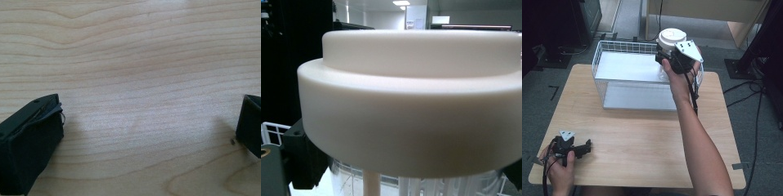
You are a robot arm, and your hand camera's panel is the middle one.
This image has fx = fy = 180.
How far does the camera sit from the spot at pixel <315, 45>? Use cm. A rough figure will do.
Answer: about 121 cm
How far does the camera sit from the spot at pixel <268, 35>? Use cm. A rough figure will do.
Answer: about 110 cm
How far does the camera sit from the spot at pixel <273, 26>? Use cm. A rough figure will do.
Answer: about 112 cm
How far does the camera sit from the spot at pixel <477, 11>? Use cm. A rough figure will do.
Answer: about 367 cm
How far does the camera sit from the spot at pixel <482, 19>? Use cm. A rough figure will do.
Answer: about 367 cm
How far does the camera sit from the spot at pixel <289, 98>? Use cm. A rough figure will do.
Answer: about 126 cm
